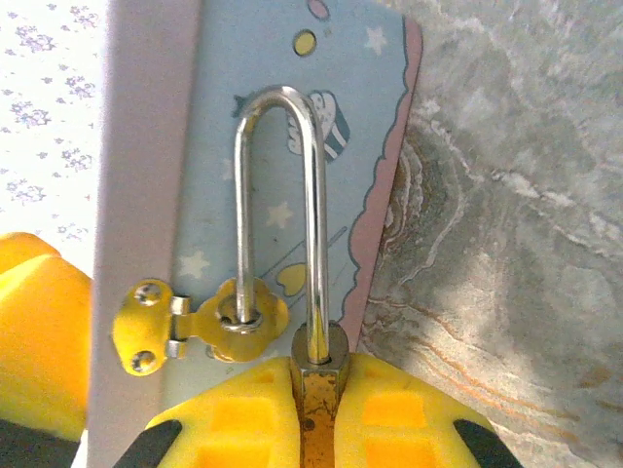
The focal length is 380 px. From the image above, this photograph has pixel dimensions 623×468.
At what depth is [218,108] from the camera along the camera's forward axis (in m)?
0.08

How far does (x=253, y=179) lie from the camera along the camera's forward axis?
8.5 centimetres

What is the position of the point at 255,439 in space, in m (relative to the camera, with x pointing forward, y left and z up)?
(0.059, 0.009, -0.032)

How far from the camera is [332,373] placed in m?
0.07

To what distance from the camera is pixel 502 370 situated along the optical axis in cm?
7.9

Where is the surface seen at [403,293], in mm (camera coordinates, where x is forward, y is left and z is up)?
(105, -25, -16)

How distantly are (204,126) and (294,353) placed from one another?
5.0 cm

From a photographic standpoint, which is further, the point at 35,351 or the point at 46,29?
the point at 46,29

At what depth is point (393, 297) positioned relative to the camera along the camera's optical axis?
0.11 m

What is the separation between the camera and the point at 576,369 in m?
0.07

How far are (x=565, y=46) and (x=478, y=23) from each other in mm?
23

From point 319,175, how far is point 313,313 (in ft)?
0.09

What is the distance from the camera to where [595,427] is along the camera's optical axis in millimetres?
64

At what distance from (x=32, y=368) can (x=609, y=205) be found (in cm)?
11.3

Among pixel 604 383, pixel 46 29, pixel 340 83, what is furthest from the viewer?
pixel 46 29

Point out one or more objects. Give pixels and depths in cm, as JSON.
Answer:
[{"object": "padlock", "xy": [314, 234], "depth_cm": 7.2}, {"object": "yellow hasp", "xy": [229, 322], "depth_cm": 8.8}]

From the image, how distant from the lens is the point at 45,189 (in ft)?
1.87
